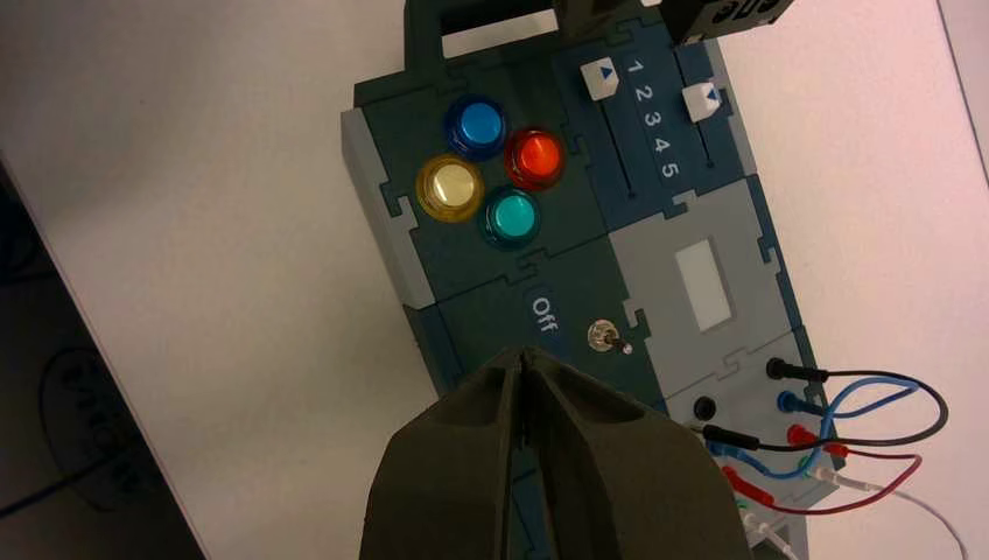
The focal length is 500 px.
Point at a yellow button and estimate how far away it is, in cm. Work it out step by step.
Pixel: (448, 181)
Edges: (419, 173), (479, 203)
Apparent size = sqrt((479 - 419)^2 + (203 - 173)^2) = 67 px
True size ≈ 3.2 cm
Depth = focal length * true size / apparent size = 500 * 3.2 / 67 = 23.9 cm
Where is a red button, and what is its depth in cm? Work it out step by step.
Pixel: (533, 152)
Edges: (534, 130), (534, 189)
Apparent size = 189 - 130 = 59 px
True size ≈ 2.9 cm
Depth = focal length * true size / apparent size = 500 * 2.9 / 59 = 24.6 cm
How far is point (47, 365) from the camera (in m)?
0.468
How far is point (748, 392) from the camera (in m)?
0.294
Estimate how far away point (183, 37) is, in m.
0.289
